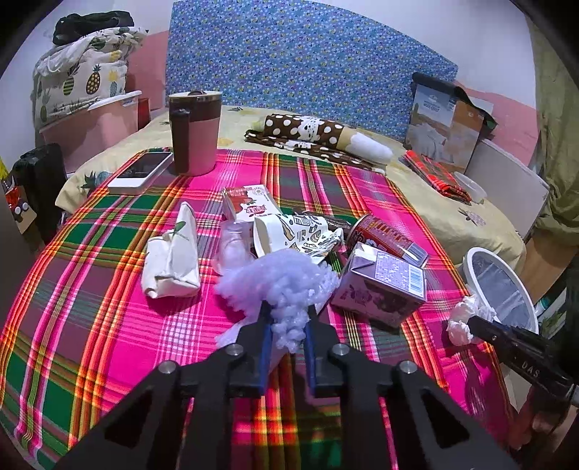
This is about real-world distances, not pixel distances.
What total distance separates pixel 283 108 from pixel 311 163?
1.024 meters

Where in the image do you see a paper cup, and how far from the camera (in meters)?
(289, 235), 0.201 meters

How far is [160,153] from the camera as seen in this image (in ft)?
1.153

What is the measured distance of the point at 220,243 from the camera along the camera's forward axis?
198 mm

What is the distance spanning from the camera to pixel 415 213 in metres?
0.367

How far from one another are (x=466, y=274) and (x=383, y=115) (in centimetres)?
134.5

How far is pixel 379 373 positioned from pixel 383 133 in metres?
1.591

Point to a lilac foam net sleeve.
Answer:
[282, 277]

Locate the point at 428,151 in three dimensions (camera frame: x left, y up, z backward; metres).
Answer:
(-0.842, 0.583, -1.035)

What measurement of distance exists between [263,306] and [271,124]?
0.698 metres

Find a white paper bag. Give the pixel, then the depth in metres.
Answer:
[173,253], 0.151 metres

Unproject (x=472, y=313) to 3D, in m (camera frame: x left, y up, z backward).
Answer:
(-0.187, -0.065, -0.160)

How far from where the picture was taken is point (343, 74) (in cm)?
100.7

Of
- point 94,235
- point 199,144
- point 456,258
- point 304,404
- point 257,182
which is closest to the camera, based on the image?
point 304,404

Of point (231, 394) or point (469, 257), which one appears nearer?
point (231, 394)

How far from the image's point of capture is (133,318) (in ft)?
0.477

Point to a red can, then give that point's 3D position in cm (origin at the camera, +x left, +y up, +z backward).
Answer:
[383,235], at (-9.7, 1.4, -20.8)

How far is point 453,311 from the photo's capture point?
181mm

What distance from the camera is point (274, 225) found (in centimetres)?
19.6

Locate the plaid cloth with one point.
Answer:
(108, 307)

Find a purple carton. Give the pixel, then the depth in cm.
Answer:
(380, 286), 15.7 cm

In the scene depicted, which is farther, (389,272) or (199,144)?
(199,144)

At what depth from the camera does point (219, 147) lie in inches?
24.31
